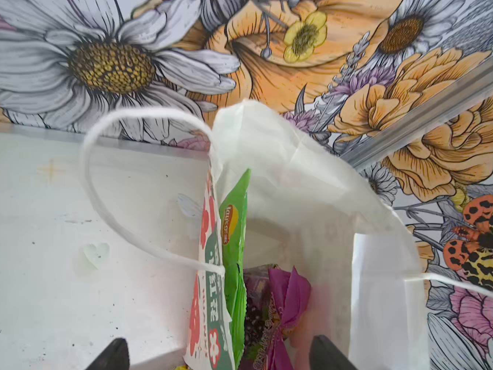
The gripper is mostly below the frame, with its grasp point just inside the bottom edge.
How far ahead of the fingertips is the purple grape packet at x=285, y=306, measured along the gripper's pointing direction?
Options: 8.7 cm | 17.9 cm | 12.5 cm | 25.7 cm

12.5 cm

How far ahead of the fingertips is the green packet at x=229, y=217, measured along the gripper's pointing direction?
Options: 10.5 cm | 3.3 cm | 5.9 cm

10.5 cm

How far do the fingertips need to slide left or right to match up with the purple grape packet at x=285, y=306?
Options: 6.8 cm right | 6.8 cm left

6.8 cm right

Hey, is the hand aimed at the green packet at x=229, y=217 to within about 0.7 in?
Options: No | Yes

Yes

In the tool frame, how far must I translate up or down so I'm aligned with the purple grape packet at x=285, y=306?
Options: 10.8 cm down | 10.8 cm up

10.8 cm down

